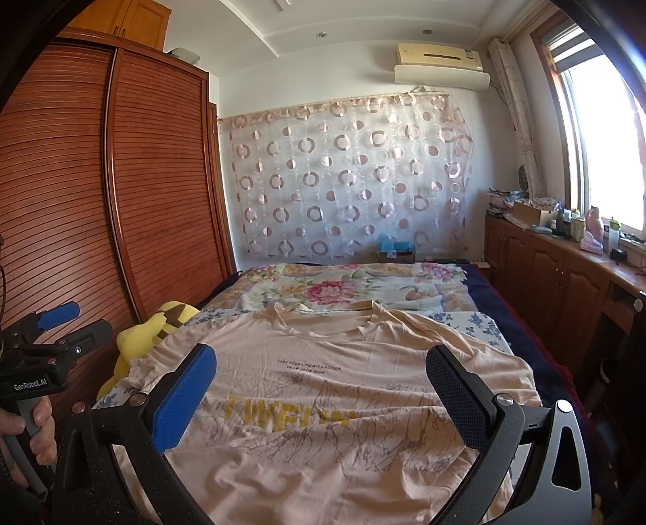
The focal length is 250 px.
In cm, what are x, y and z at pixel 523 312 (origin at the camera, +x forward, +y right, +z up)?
(130.5, 139.9, -24.4)

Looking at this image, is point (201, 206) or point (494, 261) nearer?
point (201, 206)

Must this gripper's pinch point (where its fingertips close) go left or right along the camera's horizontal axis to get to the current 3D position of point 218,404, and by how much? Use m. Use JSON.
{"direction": "left", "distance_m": 0.141}

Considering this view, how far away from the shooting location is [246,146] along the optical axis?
6.707 ft

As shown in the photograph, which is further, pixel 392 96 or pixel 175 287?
pixel 392 96

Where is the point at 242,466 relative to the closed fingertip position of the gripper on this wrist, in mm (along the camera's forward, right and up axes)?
(72, -83, -163)

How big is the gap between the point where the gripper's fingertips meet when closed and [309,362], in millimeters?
262

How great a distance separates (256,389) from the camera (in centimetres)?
32.4

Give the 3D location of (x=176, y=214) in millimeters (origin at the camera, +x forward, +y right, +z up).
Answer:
(1031, -676, 295)

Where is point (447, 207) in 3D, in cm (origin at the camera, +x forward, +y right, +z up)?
(188.6, 107.2, 58.1)

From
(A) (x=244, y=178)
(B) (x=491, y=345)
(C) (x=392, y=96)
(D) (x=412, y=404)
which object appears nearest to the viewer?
(D) (x=412, y=404)

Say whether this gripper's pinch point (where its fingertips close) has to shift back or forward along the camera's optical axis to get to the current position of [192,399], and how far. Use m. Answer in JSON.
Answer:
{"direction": "back", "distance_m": 0.046}

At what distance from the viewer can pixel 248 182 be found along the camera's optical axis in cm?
215.9

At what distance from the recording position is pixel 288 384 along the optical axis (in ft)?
1.086

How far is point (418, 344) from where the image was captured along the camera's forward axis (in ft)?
1.195

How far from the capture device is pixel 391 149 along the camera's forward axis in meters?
1.849

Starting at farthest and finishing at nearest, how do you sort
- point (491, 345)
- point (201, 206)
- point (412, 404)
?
1. point (201, 206)
2. point (491, 345)
3. point (412, 404)

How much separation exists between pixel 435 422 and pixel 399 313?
0.248m

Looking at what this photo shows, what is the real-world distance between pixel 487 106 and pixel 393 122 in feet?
3.131

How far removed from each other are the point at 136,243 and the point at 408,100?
217.2 cm

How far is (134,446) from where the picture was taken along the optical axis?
0.136 feet

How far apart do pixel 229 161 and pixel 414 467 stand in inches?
98.59

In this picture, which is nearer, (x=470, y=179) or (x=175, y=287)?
(x=175, y=287)

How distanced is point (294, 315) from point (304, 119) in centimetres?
199.0

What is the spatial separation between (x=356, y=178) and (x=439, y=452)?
2.071m

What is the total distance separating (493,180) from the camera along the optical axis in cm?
171.9

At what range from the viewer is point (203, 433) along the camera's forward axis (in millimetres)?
247
